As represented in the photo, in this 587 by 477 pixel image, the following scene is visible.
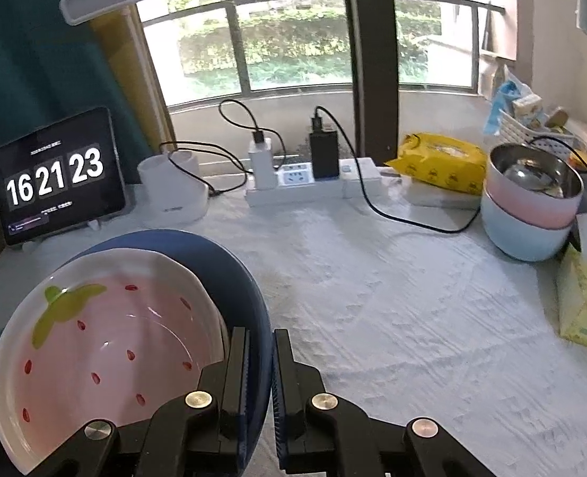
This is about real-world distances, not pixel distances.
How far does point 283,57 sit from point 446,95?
1021mm

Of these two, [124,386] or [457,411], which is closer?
[124,386]

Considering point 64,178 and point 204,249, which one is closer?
point 204,249

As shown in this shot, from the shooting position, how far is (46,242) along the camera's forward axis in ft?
1.39

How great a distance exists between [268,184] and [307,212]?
0.07 meters

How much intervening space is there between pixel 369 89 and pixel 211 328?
0.52 m

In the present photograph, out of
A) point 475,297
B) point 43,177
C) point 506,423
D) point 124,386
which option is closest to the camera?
point 124,386

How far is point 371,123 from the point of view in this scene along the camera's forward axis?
544 mm

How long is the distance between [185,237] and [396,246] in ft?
0.87

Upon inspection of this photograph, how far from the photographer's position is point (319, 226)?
1.321ft

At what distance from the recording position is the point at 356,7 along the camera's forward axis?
0.45 metres

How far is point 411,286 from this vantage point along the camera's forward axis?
0.31 metres

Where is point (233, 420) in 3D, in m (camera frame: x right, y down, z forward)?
(-0.014, 0.045, 0.070)

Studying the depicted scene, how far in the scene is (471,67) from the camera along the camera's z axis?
173.6cm

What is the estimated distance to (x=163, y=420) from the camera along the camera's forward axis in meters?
0.07

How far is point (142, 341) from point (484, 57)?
2.36 metres

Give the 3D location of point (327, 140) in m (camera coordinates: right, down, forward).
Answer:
(0.046, -0.127, 0.411)

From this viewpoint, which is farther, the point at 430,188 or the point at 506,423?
the point at 430,188

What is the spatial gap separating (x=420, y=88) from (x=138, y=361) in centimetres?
217.1

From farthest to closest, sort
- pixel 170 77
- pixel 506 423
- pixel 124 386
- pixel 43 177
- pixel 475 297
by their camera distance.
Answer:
pixel 170 77, pixel 43 177, pixel 475 297, pixel 506 423, pixel 124 386

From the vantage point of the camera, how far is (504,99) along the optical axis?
373 mm

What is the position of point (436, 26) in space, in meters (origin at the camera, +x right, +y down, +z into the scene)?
(0.944, -1.336, 1.612)

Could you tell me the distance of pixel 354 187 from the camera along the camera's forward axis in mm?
439
